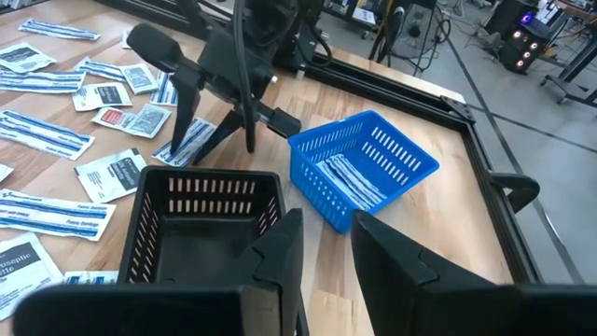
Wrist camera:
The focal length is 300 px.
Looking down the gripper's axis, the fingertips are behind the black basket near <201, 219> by 0.151 m.
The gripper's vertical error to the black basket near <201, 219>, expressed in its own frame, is 0.088 m down.
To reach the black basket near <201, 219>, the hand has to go left.
